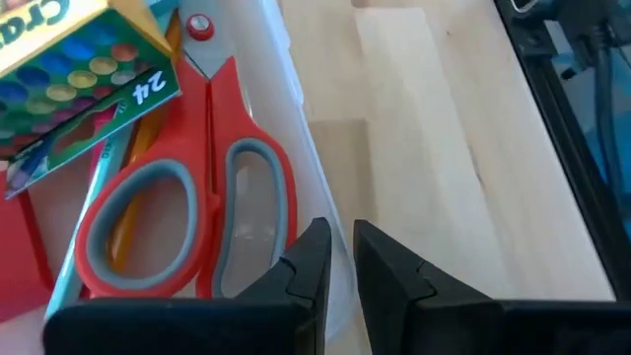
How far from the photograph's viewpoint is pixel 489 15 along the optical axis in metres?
0.18

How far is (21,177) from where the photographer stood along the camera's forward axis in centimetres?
11.1

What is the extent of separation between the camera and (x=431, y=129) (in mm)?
155

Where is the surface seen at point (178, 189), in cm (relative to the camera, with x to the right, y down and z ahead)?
(-5.3, 0.4, 12.1)

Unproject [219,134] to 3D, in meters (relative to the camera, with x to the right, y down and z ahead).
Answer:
(-0.036, -0.017, 0.117)

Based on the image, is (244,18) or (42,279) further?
(244,18)

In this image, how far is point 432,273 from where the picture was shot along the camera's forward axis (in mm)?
69

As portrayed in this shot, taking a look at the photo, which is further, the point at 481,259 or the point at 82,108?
the point at 481,259

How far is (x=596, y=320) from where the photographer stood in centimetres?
3.6

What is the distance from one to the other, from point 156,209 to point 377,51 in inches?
4.96

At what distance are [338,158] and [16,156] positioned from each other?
12.2 cm

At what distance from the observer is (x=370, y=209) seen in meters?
0.14

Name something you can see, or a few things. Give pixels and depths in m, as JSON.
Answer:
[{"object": "yellow crayon pack", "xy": [80, 79], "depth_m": 0.099}]

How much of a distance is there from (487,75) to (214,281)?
0.17 metres

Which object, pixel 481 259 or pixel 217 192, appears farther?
pixel 481 259

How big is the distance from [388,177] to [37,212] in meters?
0.14

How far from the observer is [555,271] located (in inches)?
5.98

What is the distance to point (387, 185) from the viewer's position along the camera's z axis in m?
0.14
